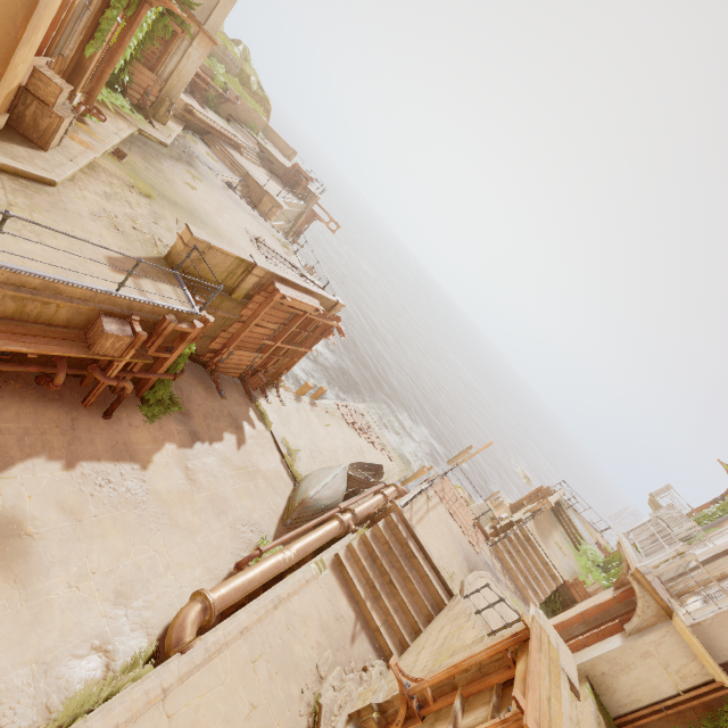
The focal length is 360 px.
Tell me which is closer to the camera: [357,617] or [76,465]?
[76,465]

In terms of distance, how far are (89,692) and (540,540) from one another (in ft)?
57.2

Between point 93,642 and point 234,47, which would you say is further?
point 234,47

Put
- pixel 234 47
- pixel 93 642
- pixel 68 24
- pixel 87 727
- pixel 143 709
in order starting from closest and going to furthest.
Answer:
pixel 87 727, pixel 143 709, pixel 93 642, pixel 68 24, pixel 234 47

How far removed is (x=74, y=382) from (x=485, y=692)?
10.4 m

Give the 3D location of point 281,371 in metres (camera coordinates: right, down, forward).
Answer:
(-4.02, 0.36, 17.75)

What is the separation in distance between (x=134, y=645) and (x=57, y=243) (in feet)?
25.9

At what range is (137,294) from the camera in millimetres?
8172

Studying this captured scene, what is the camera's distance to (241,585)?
8.38m

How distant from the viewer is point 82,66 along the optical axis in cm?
1095

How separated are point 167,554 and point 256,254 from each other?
39.2 ft

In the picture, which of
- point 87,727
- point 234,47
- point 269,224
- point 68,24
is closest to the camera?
point 87,727

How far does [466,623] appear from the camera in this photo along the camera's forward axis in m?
8.48

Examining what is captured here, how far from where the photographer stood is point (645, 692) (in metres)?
7.76

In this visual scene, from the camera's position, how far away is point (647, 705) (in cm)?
766

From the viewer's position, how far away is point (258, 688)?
260 inches

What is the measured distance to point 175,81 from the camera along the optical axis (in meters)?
16.9

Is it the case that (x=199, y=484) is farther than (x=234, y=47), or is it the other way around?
(x=234, y=47)

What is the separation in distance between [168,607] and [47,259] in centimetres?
739

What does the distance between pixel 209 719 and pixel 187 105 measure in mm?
25958

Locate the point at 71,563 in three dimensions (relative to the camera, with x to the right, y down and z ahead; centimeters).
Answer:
(-547, 373, 679)

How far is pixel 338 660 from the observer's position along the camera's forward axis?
26.8 feet

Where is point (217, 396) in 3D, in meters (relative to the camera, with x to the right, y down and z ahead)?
(-5.43, 1.21, 13.53)
